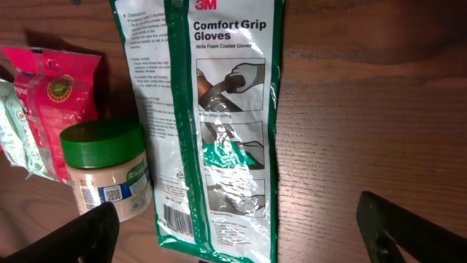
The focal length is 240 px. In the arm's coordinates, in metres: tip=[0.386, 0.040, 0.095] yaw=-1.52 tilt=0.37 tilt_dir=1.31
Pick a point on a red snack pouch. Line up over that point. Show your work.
Red snack pouch: pixel (55, 72)
Spot straight below the gripper: (277, 135)
Gap right in the picture ≈ -0.215 m
Gap up in the picture ≈ 0.044 m
Picture right, in the arm's axes = (cos(yaw), sin(yaw)) = (cos(-1.52), sin(-1.52)) = (0.051, -0.999)
Picture up, in the arm's axes = (-sin(yaw), cos(yaw)) = (0.999, 0.051)
Move = gap right × picture right + gap up × picture up = -0.215 × (0.051, -0.999) + 0.044 × (0.999, 0.051) = (0.033, 0.217) m
Target = tip + move = (0.386, 0.040) + (0.033, 0.217) = (0.419, 0.257) m
Distance to move = √(0.033² + 0.217²) = 0.219 m
Lined up already (within 0.02 m)? 0.219 ≥ 0.02, so no
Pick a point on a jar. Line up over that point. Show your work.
Jar: pixel (103, 143)
Spot straight below the gripper: (277, 135)
Gap right in the picture ≈ -0.126 m
Gap up in the picture ≈ -0.006 m
Picture right, in the arm's axes = (cos(yaw), sin(yaw)) = (cos(-1.52), sin(-1.52)) = (0.051, -0.999)
Picture up, in the arm's axes = (-sin(yaw), cos(yaw)) = (0.999, 0.051)
Move = gap right × picture right + gap up × picture up = -0.126 × (0.051, -0.999) + (-0.006) × (0.999, 0.051) = (-0.012, 0.126) m
Target = tip + move = (0.386, 0.040) + (-0.012, 0.126) = (0.374, 0.166) m
Distance to move = √((-0.012)² + 0.126²) = 0.127 m
Lined up already (within 0.02 m)? 0.127 ≥ 0.02, so no
